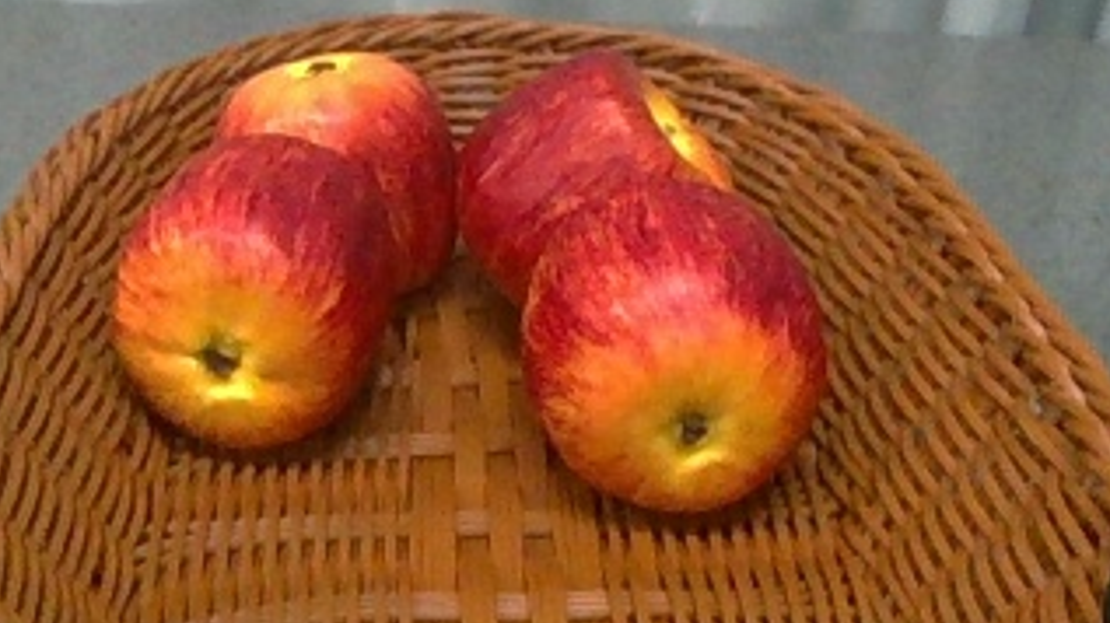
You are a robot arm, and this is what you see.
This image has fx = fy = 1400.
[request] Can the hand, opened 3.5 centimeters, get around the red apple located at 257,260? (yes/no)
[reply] no
